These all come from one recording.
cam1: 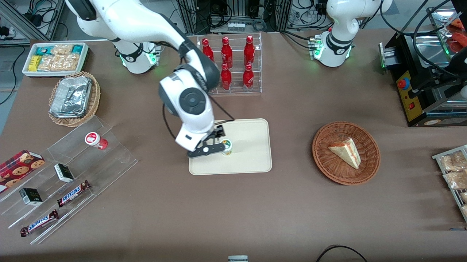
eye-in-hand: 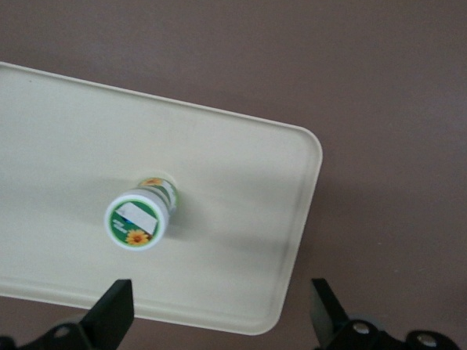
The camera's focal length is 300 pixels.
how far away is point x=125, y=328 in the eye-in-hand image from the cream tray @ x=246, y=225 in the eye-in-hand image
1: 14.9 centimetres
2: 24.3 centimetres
2

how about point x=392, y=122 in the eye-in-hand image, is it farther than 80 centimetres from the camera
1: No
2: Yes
1

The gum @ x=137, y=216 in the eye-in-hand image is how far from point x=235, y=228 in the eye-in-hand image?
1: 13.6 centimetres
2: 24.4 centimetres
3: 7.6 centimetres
1

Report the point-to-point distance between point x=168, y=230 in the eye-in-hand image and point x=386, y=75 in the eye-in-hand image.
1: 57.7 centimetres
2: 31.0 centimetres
2

